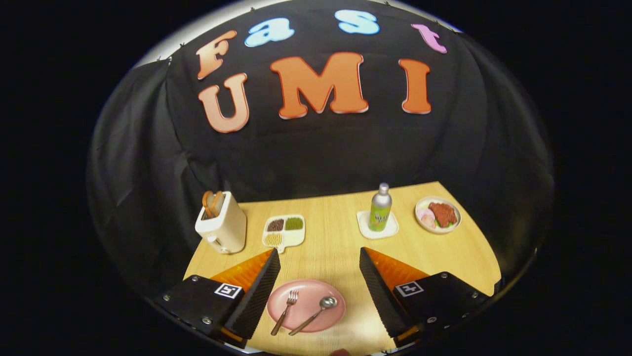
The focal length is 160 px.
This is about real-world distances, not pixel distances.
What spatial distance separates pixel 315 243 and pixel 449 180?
84.3 cm

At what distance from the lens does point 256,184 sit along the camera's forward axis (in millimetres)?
818

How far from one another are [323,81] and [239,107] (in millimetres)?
358

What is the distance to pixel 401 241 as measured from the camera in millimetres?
451

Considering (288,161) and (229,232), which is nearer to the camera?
(229,232)

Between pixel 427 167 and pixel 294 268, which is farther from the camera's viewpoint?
pixel 427 167

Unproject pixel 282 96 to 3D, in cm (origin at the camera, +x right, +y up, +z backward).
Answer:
(-13.9, 37.4, -50.7)

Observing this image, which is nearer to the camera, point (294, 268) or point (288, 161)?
point (294, 268)

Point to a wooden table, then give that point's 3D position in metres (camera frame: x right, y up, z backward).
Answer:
(335, 237), at (0.053, -0.204, -0.514)

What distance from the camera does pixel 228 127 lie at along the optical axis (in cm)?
60.4

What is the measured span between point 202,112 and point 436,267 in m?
1.153

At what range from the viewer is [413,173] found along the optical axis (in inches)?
28.12

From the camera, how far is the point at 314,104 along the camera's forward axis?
0.526m

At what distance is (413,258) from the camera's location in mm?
382

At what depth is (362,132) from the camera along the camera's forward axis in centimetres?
59.5

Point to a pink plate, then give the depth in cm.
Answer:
[306,304], 30.4 cm

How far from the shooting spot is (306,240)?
1.697 ft

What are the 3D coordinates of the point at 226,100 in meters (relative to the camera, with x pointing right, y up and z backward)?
(-0.399, 0.409, -0.514)

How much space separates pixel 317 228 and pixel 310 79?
0.615 meters

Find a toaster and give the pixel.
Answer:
(220,222)
